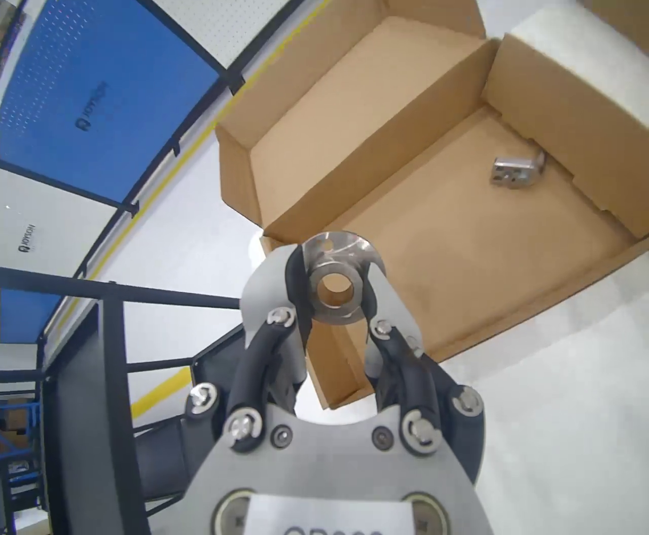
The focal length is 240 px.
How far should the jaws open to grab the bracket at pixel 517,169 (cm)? Approximately 2.9 cm.
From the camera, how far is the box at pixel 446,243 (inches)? I'd say 9.7 in.
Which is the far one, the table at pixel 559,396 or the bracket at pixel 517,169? The bracket is further away.
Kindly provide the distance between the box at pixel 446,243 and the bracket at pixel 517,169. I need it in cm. Roughly 9.3 cm in a straight line.
